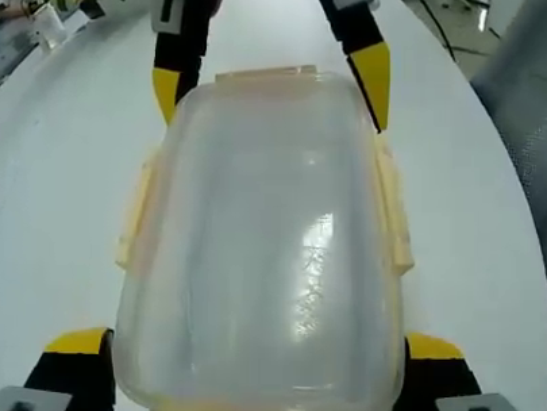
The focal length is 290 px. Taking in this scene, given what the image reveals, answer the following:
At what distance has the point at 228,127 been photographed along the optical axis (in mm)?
128

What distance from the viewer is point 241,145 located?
12.2 centimetres

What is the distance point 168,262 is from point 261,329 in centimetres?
4.1

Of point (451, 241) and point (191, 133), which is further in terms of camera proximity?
point (451, 241)

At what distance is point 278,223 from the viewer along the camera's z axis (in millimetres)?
102

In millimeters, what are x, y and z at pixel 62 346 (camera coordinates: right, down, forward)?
(-72, 49, 70)

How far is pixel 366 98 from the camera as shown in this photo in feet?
0.453

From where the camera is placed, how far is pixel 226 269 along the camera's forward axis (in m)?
0.094

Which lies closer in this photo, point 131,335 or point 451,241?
point 131,335

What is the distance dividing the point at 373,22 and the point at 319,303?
0.128m

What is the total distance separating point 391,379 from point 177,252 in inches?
3.35

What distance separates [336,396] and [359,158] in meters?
0.091

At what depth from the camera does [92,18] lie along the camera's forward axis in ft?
1.886

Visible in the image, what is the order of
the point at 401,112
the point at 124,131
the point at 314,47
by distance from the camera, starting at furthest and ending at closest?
the point at 314,47 → the point at 124,131 → the point at 401,112

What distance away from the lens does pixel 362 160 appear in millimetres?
116

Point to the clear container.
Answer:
[261,245]

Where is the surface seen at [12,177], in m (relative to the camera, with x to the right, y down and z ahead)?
(-0.365, -0.038, 0.276)

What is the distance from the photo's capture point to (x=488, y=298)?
0.141 m

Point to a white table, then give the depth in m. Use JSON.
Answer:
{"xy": [33, 206], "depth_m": 0.238}
